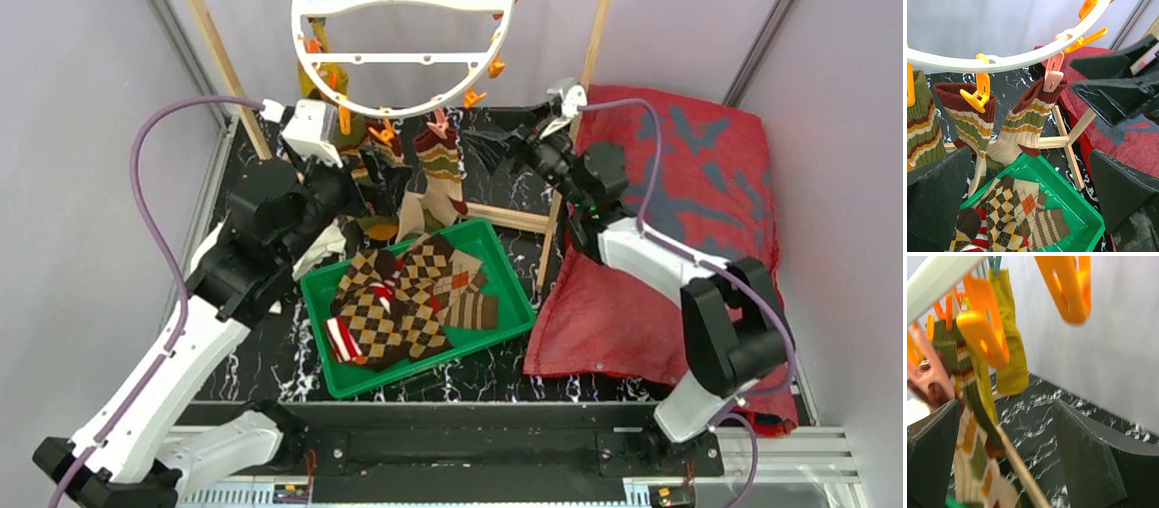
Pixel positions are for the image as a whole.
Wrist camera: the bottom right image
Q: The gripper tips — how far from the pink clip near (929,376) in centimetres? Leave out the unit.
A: 5.7
